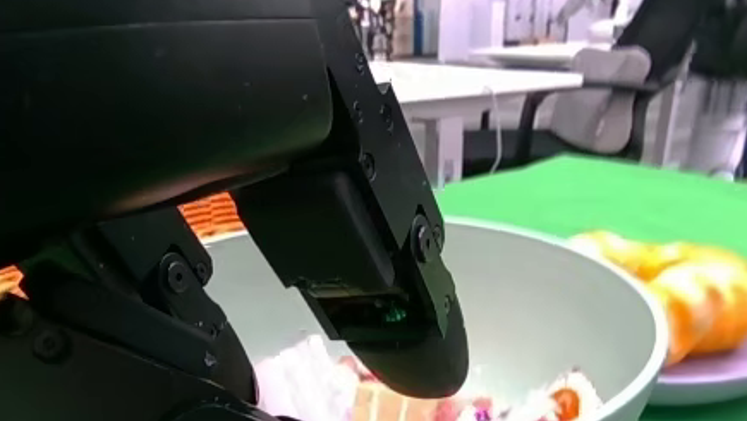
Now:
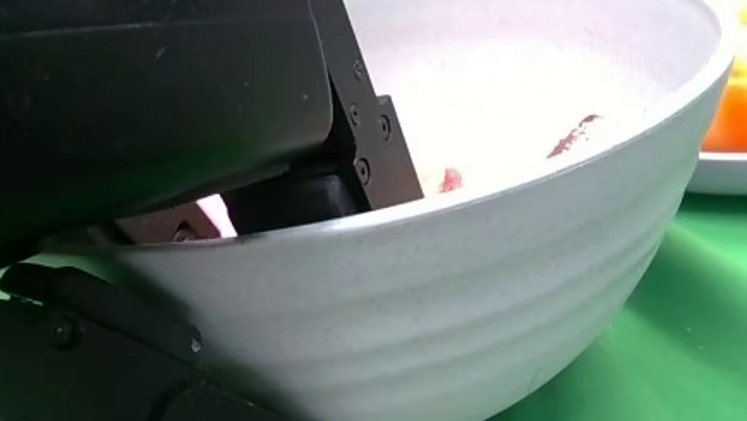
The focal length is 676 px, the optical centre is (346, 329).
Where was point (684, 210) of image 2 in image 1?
hidden
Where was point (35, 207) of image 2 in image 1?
on the gripper
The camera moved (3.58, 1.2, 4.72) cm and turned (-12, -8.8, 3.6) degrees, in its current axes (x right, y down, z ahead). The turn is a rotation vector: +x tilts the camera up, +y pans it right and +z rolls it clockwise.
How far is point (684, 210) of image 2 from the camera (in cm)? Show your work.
In image 1: hidden, so can't triangulate
Estimated depth ≈ 25.8 cm
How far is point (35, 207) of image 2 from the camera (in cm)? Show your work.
In image 1: it moves with the camera, so can't triangulate
Estimated depth ≈ 7.4 cm
